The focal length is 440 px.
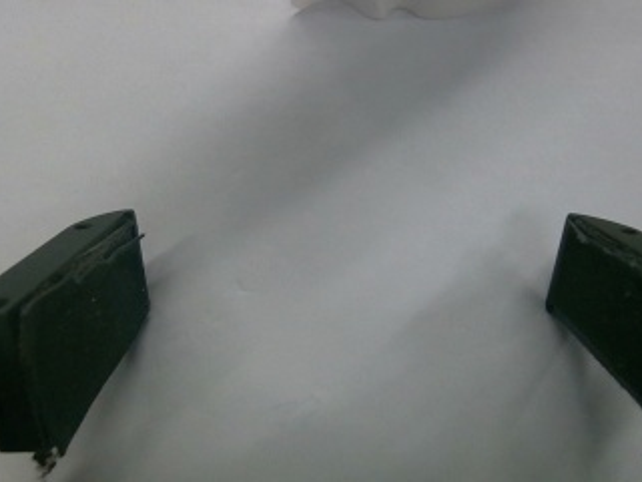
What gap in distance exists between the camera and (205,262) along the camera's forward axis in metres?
0.101

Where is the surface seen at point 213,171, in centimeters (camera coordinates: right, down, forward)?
(-2.7, -1.8, 11.1)

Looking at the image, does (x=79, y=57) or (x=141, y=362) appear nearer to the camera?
(x=141, y=362)

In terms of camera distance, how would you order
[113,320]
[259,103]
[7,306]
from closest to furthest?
[7,306]
[113,320]
[259,103]

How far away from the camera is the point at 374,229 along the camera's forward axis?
0.105 m

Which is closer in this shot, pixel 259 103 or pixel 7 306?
pixel 7 306

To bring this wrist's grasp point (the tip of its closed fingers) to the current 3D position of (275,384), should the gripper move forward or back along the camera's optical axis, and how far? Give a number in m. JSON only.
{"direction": "back", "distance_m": 0.021}

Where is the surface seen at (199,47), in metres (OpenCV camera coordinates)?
(-0.036, -0.057, 0.128)

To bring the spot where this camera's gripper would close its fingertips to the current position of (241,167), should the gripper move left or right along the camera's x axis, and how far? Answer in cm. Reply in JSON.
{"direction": "left", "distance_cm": 3.0}

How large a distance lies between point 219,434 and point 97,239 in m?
0.044

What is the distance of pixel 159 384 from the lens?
90mm

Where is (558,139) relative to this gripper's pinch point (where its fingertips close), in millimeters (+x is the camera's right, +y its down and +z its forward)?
(55, -30, 6)

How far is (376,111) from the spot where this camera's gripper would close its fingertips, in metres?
0.039

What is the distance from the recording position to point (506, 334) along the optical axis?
0.096 meters

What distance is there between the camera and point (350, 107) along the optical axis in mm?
120

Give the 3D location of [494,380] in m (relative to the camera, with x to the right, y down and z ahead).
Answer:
(0.037, 0.029, 0.092)

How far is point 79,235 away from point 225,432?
1.83 inches

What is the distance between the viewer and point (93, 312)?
6.9cm

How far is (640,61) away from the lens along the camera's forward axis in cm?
13.1

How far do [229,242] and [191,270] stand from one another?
0.011m

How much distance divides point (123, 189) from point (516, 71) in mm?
115

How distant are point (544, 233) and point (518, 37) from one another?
0.067 metres

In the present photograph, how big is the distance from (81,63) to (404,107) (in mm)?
93

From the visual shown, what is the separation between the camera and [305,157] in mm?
113

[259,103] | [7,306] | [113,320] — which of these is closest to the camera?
[7,306]

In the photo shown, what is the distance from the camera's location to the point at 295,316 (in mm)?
96

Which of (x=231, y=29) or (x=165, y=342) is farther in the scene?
(x=231, y=29)
